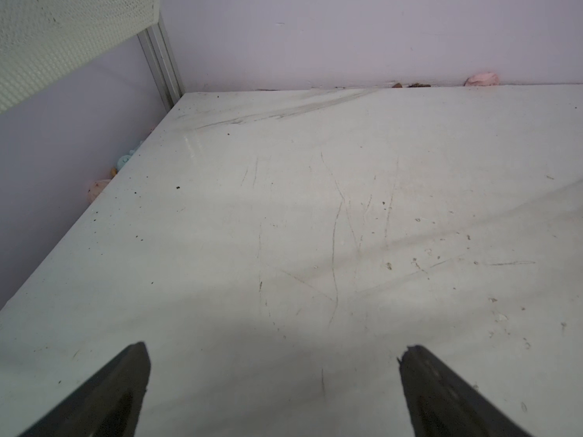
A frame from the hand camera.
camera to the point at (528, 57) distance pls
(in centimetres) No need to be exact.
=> 33 cm
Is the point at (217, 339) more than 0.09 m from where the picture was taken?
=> yep
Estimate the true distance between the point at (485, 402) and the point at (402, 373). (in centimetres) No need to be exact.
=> 9 cm
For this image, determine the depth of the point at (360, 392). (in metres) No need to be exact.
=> 0.15 m
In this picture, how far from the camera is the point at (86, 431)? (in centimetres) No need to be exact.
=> 7 cm
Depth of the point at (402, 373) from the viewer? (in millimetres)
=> 151 mm
